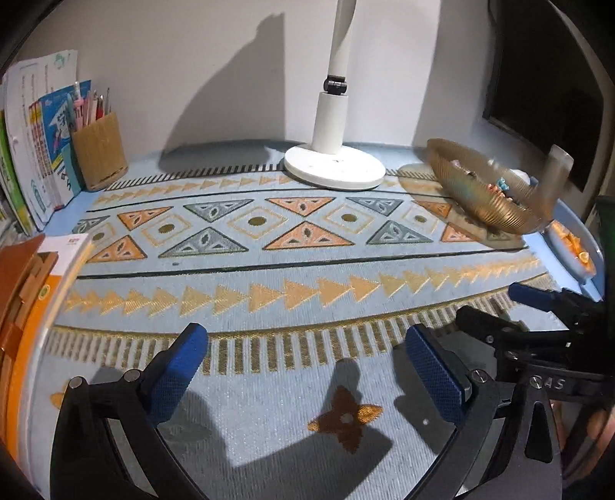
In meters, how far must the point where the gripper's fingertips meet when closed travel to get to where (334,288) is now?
0.058

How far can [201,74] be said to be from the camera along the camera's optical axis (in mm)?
283

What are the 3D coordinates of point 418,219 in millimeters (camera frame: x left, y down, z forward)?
(-144, -46, 271)

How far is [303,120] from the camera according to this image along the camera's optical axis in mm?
381

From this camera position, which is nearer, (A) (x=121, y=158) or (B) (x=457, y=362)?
(B) (x=457, y=362)

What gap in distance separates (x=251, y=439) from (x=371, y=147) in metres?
0.487

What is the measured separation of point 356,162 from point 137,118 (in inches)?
16.10

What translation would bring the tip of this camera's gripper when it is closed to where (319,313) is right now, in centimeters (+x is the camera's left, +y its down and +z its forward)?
(-1.1, 0.6, 3.5)

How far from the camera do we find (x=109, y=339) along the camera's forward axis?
0.406 ft

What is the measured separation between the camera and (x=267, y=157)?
1.195 feet

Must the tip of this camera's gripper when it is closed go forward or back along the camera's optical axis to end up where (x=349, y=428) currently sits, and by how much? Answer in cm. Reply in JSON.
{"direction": "back", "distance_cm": 2.3}

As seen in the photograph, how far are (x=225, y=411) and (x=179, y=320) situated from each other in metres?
0.073

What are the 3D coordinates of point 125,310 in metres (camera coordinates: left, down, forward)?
(0.142, 0.042, 0.145)

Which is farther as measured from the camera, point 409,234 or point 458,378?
point 409,234

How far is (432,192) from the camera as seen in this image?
340 millimetres

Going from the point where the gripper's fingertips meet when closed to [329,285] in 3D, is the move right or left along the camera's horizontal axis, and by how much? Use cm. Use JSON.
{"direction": "right", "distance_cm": 2.0}

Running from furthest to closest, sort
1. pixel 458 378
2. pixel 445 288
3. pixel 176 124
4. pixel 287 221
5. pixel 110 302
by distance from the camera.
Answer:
pixel 176 124 > pixel 287 221 > pixel 445 288 > pixel 110 302 > pixel 458 378

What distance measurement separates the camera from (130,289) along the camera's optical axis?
0.159 metres

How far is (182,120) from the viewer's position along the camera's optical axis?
0.333 meters

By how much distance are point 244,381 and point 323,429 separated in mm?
54

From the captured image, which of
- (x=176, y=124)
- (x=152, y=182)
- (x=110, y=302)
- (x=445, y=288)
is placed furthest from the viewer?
(x=176, y=124)

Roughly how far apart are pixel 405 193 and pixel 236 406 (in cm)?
33.5

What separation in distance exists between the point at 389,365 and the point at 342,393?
0.038 meters

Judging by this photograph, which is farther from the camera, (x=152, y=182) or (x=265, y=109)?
(x=265, y=109)

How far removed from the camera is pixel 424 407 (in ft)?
0.378

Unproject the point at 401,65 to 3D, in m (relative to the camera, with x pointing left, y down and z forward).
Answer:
(-0.183, -0.360, 0.309)

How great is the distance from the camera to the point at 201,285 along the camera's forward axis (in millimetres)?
173
